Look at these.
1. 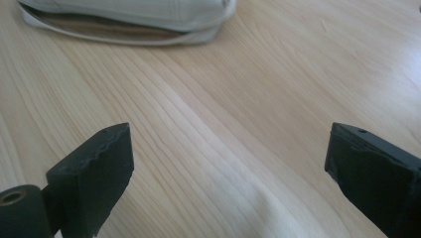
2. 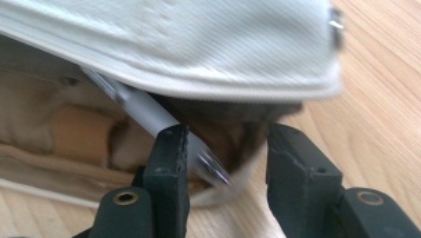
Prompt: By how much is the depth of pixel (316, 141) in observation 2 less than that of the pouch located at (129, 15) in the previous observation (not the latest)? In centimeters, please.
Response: 6.3 cm.

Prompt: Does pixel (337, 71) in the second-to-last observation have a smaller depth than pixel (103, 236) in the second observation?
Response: No.

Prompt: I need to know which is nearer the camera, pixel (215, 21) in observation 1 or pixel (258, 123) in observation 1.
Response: Pixel (258, 123) in observation 1.

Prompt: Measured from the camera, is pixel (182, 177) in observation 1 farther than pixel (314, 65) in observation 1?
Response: No.

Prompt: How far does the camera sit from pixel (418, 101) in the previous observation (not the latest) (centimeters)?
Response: Approx. 18.8 cm.

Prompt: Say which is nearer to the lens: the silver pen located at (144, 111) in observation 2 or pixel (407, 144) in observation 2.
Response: The silver pen located at (144, 111) in observation 2.

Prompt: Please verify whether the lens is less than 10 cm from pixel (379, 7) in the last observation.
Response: No.

